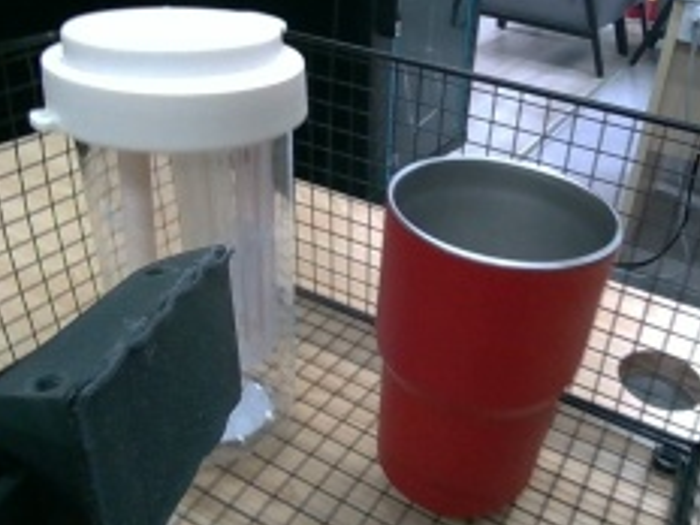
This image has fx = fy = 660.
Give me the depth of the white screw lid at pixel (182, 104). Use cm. Around 20.8 cm.
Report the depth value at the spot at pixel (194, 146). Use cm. Around 21.4 cm.
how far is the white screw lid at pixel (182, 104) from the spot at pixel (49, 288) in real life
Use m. Around 0.272 m.
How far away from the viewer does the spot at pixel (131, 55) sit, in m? Around 0.209 m.
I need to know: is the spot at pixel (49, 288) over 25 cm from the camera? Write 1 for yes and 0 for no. 1
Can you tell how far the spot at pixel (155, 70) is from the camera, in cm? Around 21.1 cm.
